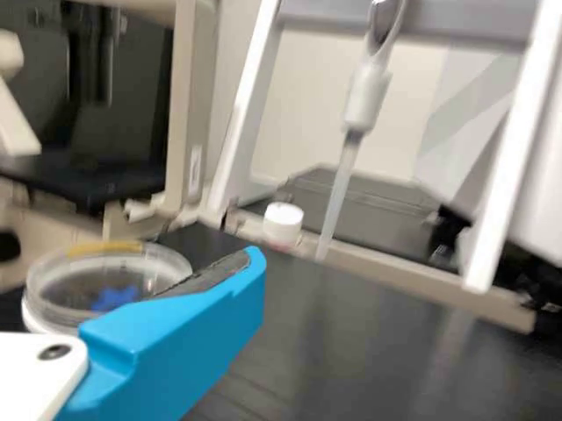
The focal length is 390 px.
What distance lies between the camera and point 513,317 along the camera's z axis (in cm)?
36.5

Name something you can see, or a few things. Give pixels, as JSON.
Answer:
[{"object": "blue cross", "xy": [114, 299]}]

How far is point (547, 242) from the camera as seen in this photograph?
323 mm
